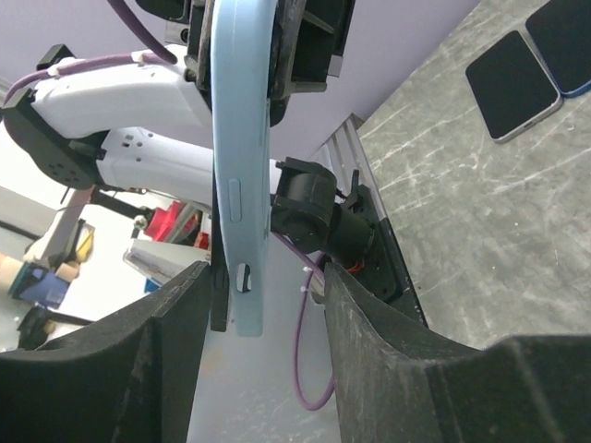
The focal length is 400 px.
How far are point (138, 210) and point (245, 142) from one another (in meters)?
1.39

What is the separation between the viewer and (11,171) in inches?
111.89

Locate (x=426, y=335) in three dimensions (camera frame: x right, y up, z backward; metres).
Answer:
(0.026, -0.023, -0.082)

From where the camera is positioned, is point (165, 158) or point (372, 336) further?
point (165, 158)

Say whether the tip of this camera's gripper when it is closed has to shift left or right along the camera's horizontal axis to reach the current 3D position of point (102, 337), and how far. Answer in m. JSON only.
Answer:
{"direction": "left", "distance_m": 0.026}

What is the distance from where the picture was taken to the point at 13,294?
2.46 meters

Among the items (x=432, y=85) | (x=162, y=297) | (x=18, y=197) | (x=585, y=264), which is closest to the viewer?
(x=162, y=297)

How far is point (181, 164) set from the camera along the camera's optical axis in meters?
0.42

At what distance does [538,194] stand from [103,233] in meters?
3.11

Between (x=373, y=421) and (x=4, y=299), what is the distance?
3.17 metres

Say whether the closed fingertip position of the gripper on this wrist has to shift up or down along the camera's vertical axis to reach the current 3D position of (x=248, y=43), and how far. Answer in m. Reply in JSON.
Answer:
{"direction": "up", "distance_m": 0.059}

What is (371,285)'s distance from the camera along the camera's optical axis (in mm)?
468

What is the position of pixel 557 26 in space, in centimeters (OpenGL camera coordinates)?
(27.2, 20.4, -42.2)

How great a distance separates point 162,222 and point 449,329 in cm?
117.8

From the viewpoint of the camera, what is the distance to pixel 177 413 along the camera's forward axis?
0.333 ft

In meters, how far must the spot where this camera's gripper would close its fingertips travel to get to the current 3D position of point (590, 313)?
0.26

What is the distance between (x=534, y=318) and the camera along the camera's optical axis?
316mm

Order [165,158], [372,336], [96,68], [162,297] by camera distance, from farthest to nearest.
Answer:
[165,158] > [96,68] > [162,297] > [372,336]

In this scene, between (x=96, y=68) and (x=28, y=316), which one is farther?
(x=28, y=316)

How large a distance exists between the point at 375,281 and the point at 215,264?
340 millimetres

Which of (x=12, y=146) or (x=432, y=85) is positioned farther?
(x=12, y=146)

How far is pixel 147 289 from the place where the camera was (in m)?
2.83

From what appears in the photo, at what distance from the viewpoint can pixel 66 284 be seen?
2.61m

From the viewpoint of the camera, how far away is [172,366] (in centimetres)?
9.5

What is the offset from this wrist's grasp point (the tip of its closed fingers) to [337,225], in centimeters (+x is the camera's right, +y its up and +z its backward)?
(6.0, 1.3, -32.3)

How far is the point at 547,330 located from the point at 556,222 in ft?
0.30

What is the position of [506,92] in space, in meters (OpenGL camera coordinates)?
(0.229, 0.140, -0.440)
